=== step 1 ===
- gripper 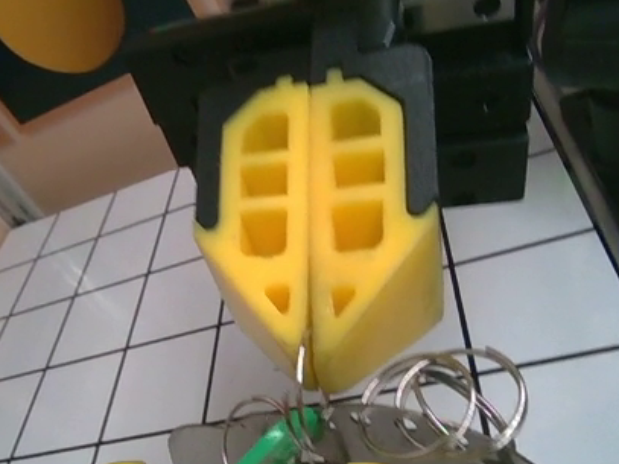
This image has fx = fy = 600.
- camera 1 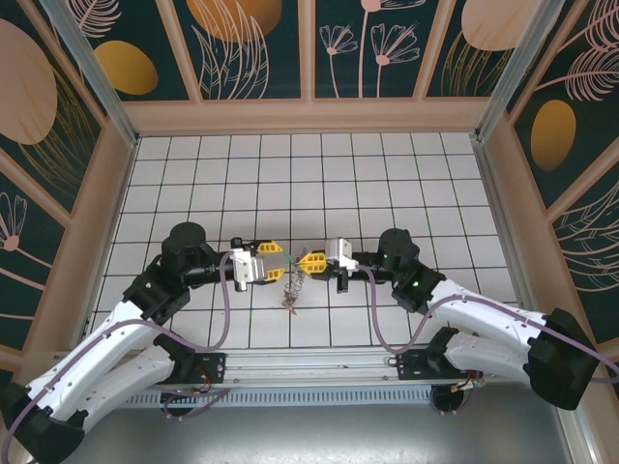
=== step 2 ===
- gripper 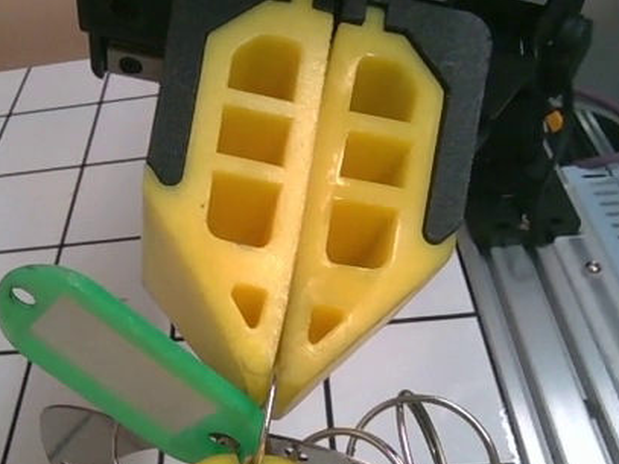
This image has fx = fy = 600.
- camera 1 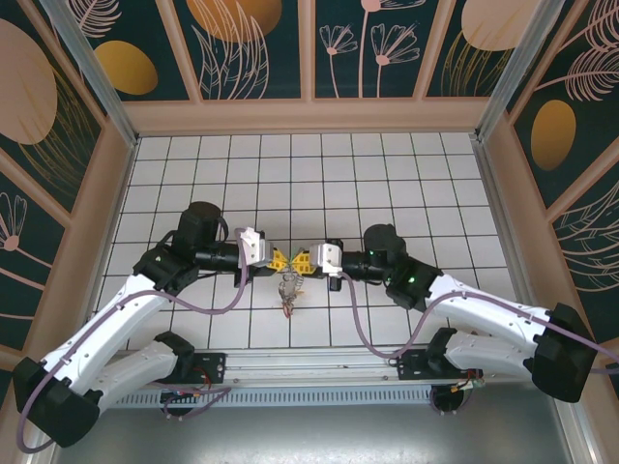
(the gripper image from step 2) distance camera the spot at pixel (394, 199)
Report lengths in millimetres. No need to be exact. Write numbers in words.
One hundred two millimetres.
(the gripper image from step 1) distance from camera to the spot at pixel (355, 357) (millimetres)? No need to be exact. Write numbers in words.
One hundred eighteen millimetres.
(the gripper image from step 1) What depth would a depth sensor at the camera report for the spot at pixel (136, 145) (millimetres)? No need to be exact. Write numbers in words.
Eight hundred thirty-six millimetres.
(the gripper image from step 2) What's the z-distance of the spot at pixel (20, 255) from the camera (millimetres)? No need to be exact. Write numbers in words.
Four hundred fifty-nine millimetres.
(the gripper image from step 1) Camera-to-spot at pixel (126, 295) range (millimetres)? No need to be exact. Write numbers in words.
Six hundred four millimetres.
